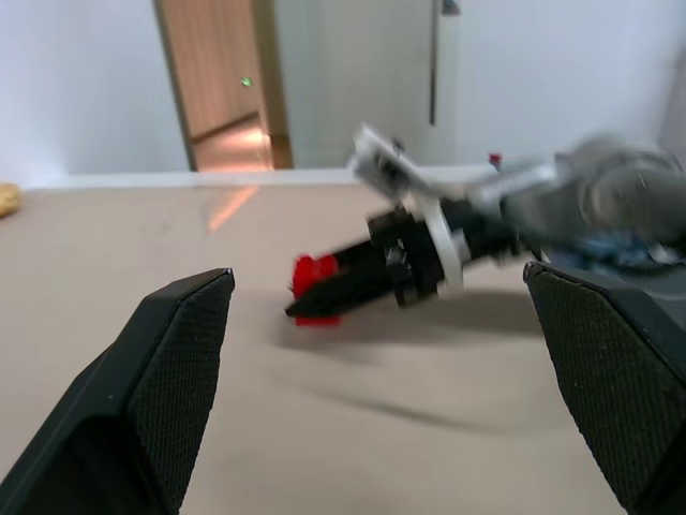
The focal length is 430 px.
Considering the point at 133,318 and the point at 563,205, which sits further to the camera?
the point at 563,205

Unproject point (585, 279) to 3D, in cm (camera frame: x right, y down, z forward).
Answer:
(4.7, 0.4, 8.1)

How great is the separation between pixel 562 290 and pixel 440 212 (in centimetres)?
18.0

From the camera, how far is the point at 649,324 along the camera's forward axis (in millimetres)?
66

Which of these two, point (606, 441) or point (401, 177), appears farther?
point (401, 177)

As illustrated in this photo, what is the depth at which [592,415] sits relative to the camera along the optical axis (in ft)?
0.250

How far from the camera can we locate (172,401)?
67 mm

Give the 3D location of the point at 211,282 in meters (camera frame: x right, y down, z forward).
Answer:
(-0.027, 0.005, 0.088)

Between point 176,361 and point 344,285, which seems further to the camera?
point 344,285

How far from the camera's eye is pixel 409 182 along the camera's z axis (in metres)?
0.262

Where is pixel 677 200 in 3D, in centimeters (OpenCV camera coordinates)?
(18.5, -3.2, 23.0)

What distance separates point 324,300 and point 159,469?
0.678 ft

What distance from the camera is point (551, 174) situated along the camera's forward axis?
0.861 feet

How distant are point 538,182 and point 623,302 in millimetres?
211

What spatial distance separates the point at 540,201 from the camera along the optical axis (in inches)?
10.20

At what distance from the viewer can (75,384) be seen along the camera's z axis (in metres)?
0.060

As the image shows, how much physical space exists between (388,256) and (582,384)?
18.9 centimetres

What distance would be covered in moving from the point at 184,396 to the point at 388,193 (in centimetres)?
21.5

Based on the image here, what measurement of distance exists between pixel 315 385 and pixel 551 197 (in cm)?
18.4

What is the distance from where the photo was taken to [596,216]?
0.247 meters

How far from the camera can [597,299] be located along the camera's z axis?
74 mm
